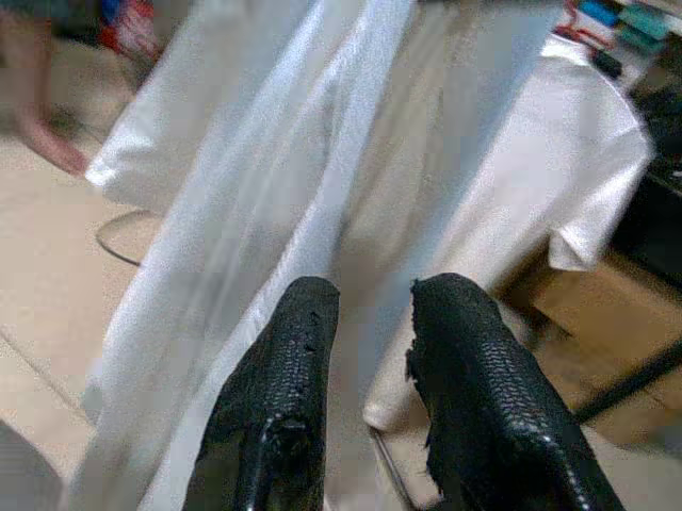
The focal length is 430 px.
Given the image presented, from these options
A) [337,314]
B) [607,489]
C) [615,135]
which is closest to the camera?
[607,489]

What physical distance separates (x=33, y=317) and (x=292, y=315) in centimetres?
99.5

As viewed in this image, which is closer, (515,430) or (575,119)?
(515,430)

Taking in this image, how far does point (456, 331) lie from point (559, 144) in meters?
0.645

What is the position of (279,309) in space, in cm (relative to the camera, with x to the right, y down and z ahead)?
(-1.2, 1.1, 8.2)

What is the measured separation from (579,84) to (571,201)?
0.536 feet

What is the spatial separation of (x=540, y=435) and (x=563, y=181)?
0.666 metres

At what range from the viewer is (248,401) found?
0.201 feet

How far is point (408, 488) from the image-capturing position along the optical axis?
2.861 ft

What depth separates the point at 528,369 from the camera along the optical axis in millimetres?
64

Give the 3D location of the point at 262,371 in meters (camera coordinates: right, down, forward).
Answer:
(-0.012, 0.018, 0.065)

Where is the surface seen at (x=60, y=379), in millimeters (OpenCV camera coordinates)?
(-529, 241, 795)

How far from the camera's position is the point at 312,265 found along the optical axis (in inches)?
5.04

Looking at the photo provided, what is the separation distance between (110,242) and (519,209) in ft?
3.008

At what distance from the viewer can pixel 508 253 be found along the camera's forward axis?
721 millimetres

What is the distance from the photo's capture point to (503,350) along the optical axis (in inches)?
2.64

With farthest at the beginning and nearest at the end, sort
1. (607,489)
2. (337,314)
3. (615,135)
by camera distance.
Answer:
(615,135) → (337,314) → (607,489)

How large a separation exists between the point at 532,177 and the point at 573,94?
12.6 cm

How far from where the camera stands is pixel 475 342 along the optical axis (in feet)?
0.228

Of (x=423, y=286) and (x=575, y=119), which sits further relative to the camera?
(x=575, y=119)

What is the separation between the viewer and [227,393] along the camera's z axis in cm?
6.6

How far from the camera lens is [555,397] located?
62mm

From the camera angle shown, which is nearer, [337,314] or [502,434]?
[502,434]
